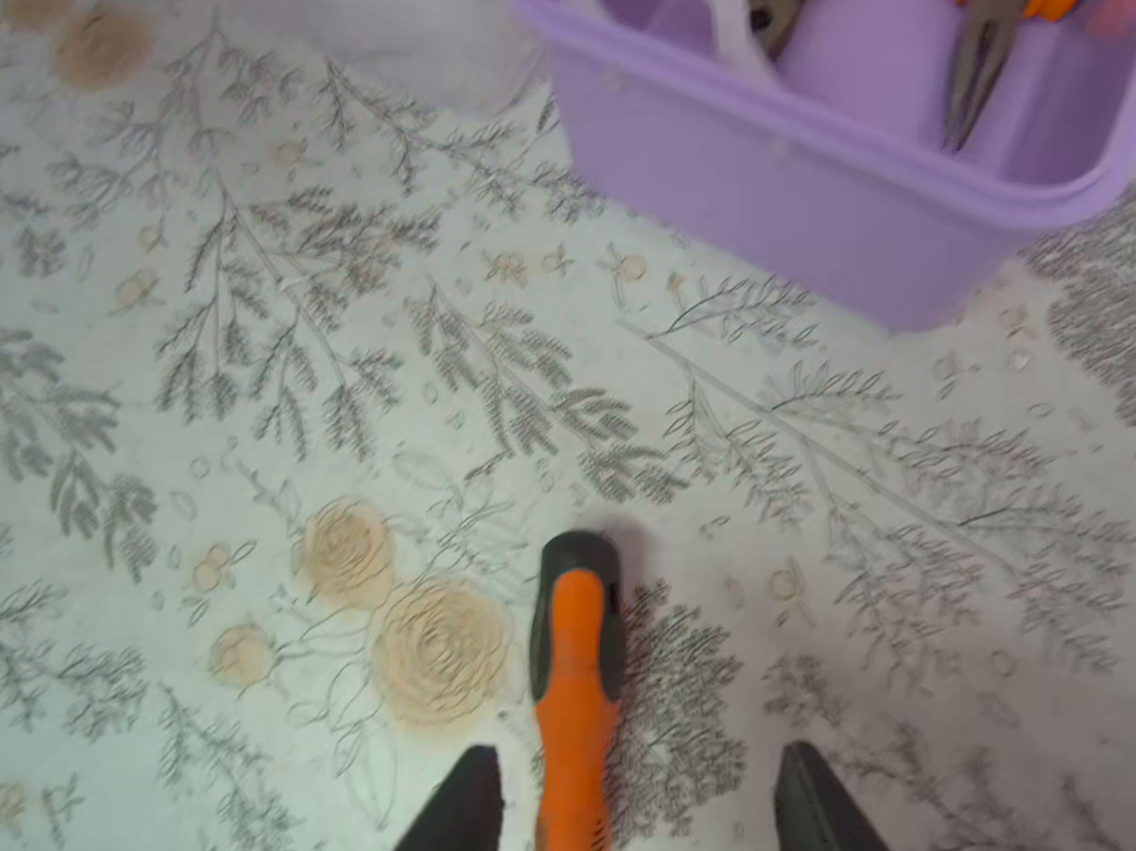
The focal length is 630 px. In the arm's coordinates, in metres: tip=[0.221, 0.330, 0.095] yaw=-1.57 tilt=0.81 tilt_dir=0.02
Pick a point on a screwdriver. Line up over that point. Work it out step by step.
Screwdriver: at (575, 753)
Where the gripper would land: (639, 730)
Error right in the picture ≈ -0.015 m
Error up in the picture ≈ -0.003 m
Picture right, in the arm's axes = (cos(yaw), sin(yaw)) = (cos(-1.57), sin(-1.57)) = (0.001, -1.000)
Picture up, in the arm's axes = (-sin(yaw), cos(yaw)) = (1.000, 0.001)
Move = error right * picture right + error up * picture up = -0.015 * (0.001, -1.000) + (-0.003) * (1.000, 0.001) = (-0.003, 0.015) m
Goal = tip + move = (0.221, 0.330) + (-0.003, 0.015) = (0.218, 0.345) m
Length of the move = sqrt((-0.003)^2 + 0.015^2) = 0.015 m
Lined up already (within 0.02 m)? 0.015 < 0.02, so yes
